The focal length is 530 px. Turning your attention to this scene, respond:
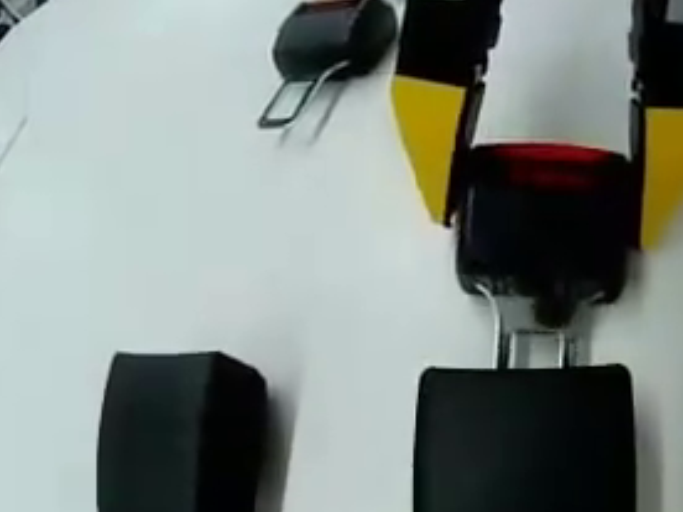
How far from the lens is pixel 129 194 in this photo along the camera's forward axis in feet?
0.828

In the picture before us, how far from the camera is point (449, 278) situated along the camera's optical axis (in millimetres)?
162

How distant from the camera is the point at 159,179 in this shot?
248 millimetres

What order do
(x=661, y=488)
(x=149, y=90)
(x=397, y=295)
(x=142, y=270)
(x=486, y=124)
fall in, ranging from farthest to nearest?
1. (x=149, y=90)
2. (x=142, y=270)
3. (x=486, y=124)
4. (x=397, y=295)
5. (x=661, y=488)

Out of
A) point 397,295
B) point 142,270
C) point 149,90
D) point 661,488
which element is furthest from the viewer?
point 149,90

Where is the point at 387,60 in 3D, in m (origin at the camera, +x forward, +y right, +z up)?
(0.234, 0.017, 0.091)

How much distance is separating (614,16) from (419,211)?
0.141 m

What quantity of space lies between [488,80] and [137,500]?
199mm

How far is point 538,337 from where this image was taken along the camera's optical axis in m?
0.140

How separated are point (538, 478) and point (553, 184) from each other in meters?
0.079

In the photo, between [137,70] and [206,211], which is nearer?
[206,211]

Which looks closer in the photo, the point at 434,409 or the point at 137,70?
the point at 434,409

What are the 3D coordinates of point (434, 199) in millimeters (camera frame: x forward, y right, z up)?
(155, 27, 17)

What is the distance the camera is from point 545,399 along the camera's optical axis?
0.099 meters

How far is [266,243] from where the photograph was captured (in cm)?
19.8

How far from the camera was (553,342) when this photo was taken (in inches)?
5.45

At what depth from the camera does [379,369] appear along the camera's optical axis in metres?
0.154

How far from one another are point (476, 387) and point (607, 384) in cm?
2.8

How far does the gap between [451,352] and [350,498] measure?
0.170ft

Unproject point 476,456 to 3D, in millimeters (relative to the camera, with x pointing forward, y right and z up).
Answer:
(99, 26, -41)

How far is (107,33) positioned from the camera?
1.374 ft

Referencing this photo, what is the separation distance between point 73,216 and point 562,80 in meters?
0.255

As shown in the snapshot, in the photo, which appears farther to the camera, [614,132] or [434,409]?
[614,132]
